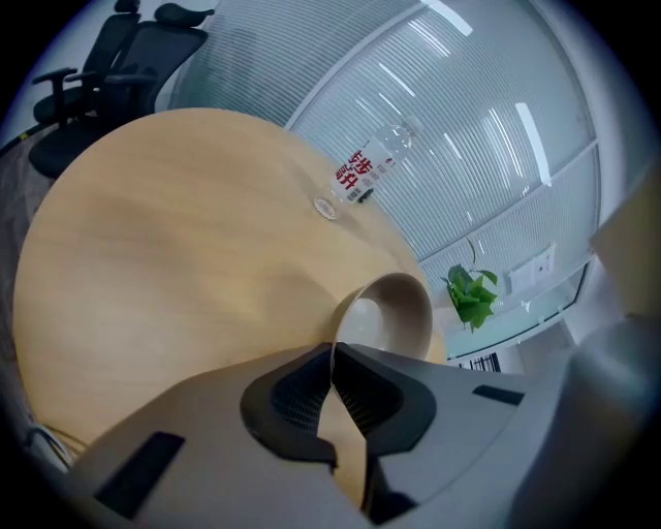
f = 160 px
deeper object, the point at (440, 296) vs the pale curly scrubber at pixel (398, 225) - No pale curly scrubber in this image
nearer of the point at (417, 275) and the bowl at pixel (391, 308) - The bowl at pixel (391, 308)
